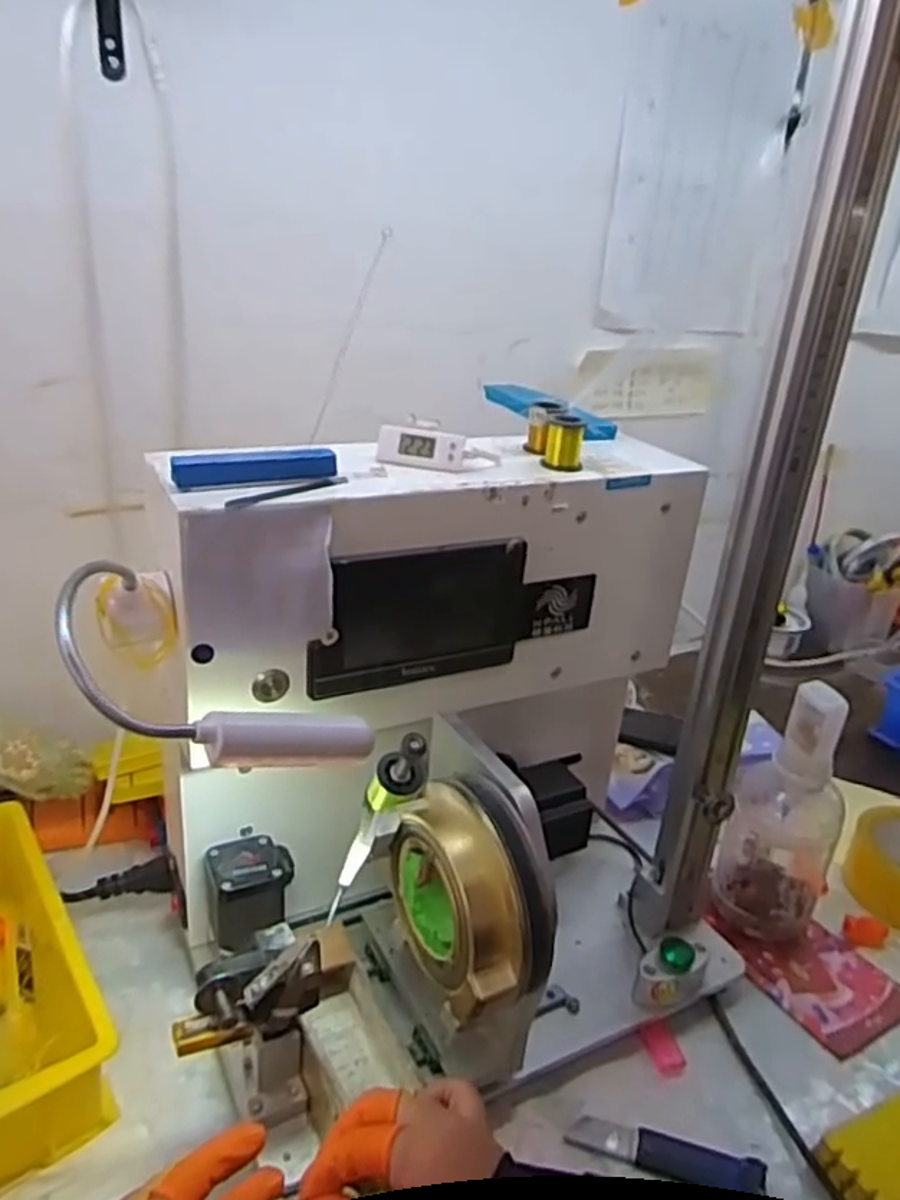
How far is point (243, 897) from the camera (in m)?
0.50
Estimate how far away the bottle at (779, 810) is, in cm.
62.4
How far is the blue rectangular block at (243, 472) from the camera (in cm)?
44.8
